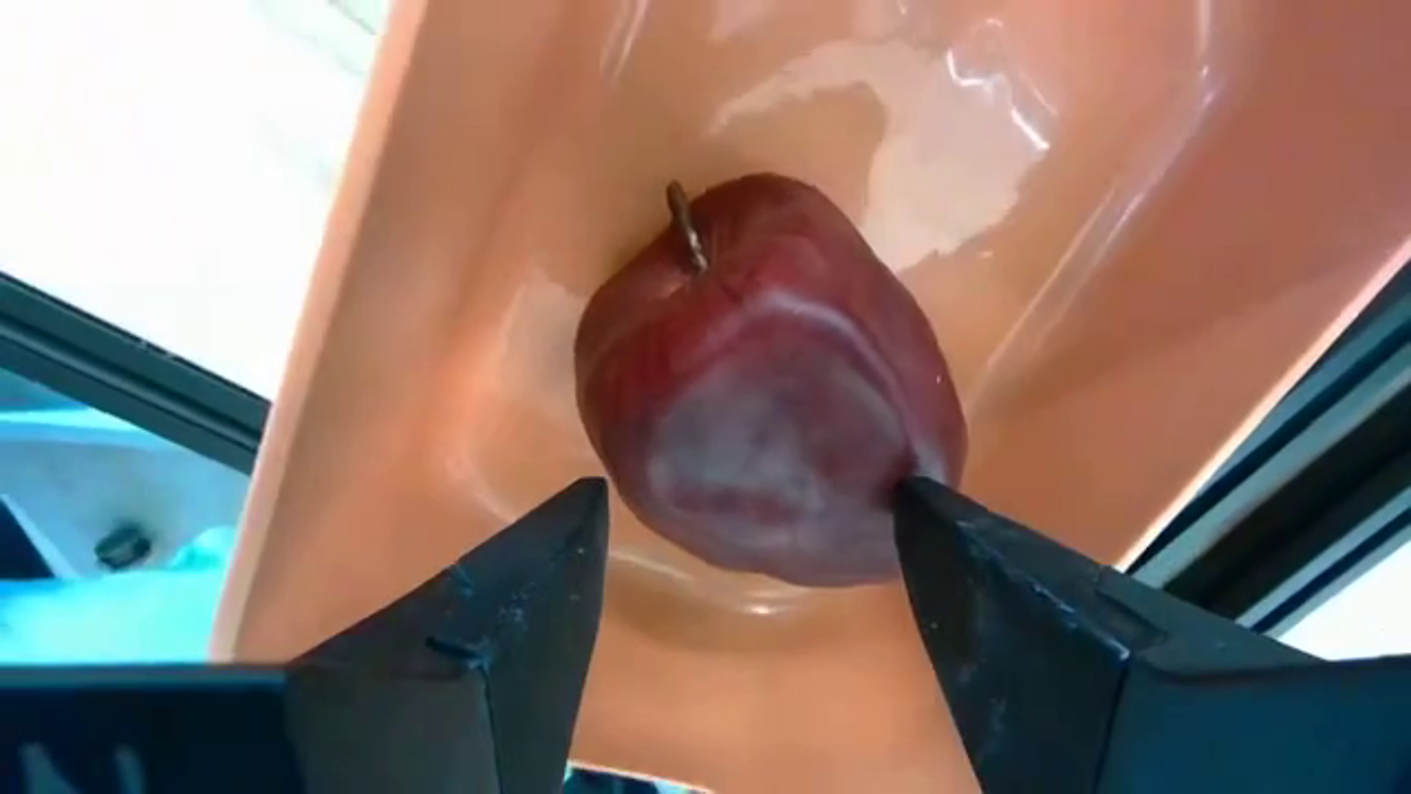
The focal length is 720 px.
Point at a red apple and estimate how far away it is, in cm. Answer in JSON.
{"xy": [768, 380], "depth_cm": 10.9}
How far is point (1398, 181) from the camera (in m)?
0.109
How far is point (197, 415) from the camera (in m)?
0.159
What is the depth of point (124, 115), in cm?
12.8
